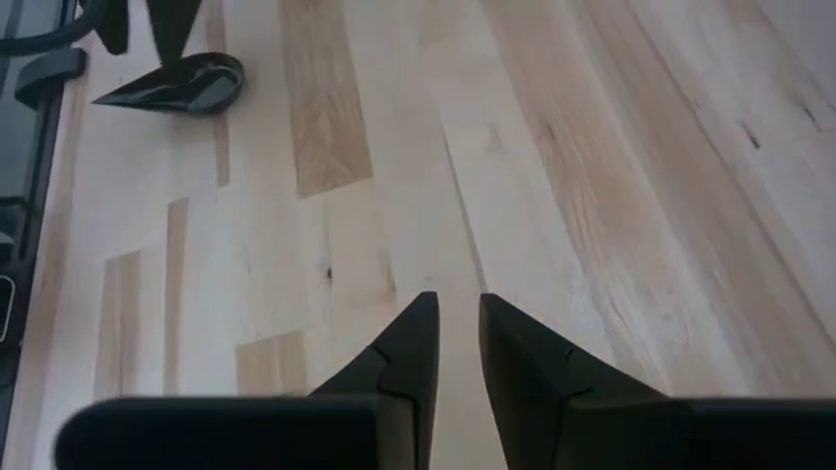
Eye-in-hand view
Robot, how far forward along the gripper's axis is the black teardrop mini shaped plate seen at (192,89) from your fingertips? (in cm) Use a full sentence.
Only counting the approach direction, the black teardrop mini shaped plate seen at (192,89) is forward of the fingertip plane by 20.5 cm.
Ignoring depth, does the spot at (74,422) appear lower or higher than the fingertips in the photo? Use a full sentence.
The spot at (74,422) is lower in the photo.
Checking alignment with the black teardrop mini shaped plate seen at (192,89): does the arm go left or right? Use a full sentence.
To center on the black teardrop mini shaped plate seen at (192,89), the arm must translate left.
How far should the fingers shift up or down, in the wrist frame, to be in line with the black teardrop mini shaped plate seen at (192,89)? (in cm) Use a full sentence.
From the hand camera's perspective, the black teardrop mini shaped plate seen at (192,89) is offset from the gripper centerline by 5.0 cm up.
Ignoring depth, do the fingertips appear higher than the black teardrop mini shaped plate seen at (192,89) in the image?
No.
